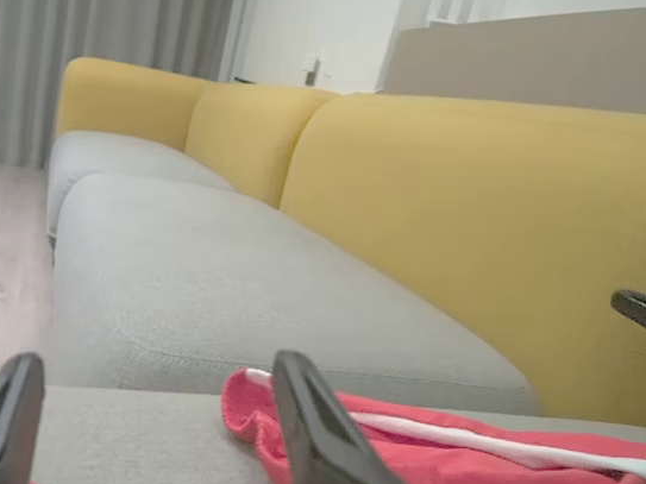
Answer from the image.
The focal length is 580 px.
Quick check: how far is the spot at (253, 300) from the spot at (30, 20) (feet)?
10.3 feet
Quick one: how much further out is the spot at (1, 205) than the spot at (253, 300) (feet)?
5.0 feet
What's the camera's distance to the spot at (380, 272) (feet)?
3.7 feet
